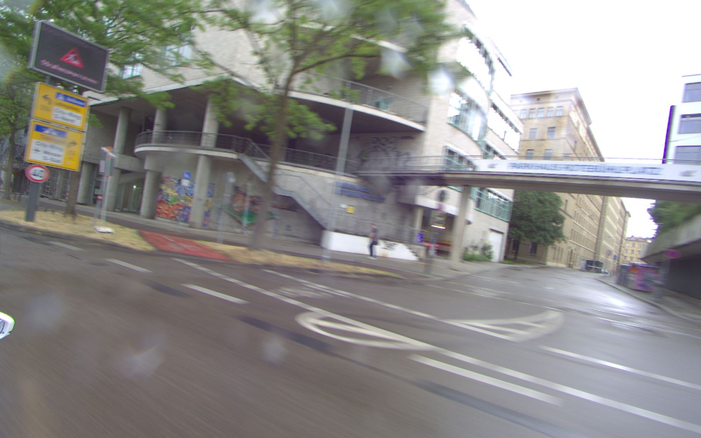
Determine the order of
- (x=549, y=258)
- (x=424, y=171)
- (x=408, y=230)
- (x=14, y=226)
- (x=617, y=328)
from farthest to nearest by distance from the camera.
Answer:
1. (x=549, y=258)
2. (x=408, y=230)
3. (x=424, y=171)
4. (x=14, y=226)
5. (x=617, y=328)

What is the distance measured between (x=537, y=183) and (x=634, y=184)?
384 cm

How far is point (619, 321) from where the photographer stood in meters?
10.6

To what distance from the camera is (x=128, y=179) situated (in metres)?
33.8

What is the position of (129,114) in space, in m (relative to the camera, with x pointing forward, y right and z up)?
(31.21, -19.30, 9.53)

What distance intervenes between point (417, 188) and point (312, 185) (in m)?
7.07

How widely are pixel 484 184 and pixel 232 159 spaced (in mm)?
14874

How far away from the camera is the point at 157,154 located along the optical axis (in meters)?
25.9

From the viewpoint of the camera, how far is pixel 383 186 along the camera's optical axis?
2447 centimetres

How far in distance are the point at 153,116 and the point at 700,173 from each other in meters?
37.1

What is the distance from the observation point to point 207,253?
12299 millimetres

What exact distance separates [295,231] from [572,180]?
15.4 meters

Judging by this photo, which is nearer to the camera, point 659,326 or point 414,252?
point 659,326

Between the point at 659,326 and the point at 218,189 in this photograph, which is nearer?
the point at 659,326

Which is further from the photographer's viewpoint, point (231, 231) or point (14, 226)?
point (231, 231)

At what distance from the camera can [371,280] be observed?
471 inches

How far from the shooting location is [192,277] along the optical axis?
8.20 meters

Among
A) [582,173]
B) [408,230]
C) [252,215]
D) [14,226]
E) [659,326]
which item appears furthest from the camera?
[408,230]

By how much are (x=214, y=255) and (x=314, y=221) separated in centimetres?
1149

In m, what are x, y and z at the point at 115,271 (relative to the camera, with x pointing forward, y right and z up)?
(7.58, -4.98, -0.87)

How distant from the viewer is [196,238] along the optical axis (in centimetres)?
1583

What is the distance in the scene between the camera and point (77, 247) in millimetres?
10137

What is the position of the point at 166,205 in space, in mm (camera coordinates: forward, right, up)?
(26195, -13515, 1609)
